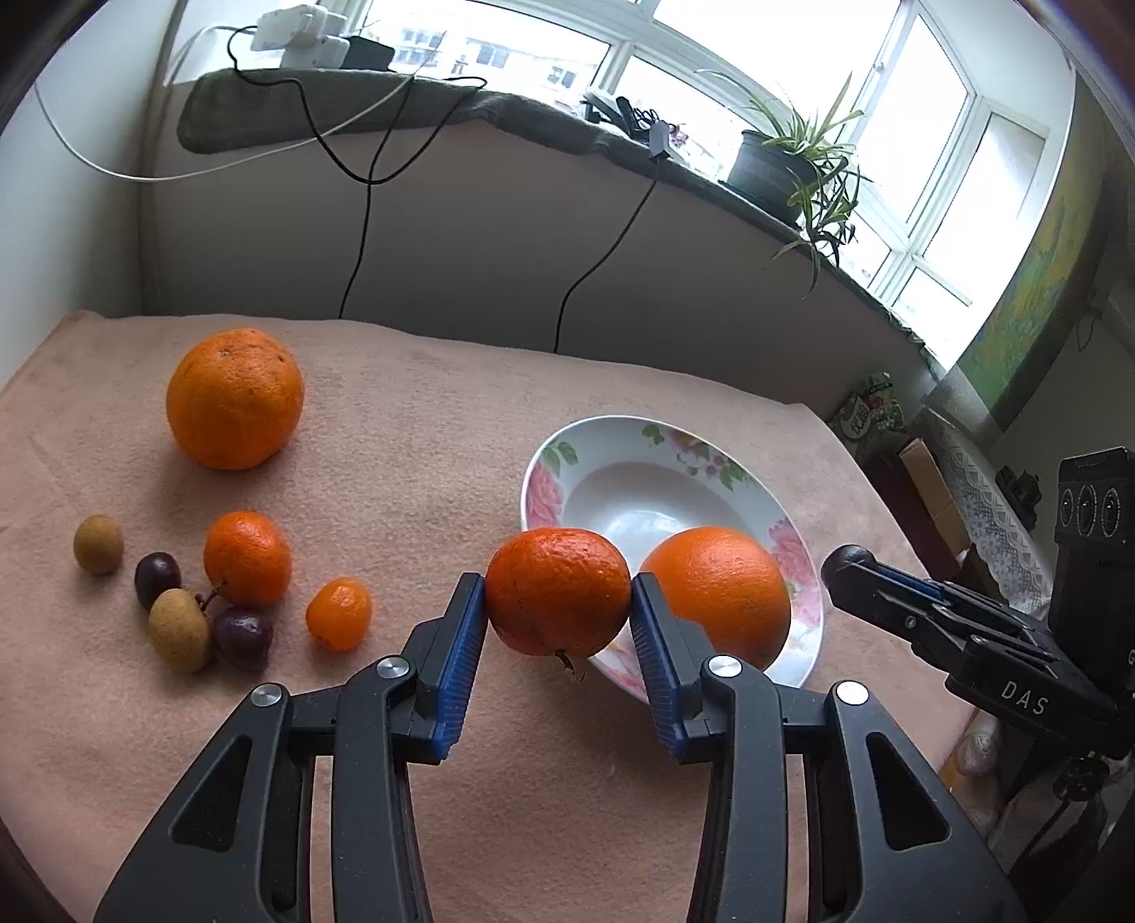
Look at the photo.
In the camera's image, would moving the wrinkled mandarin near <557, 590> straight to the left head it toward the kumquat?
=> Yes
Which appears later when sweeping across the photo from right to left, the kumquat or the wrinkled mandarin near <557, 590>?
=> The kumquat
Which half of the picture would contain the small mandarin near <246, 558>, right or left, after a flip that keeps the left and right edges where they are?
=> Left
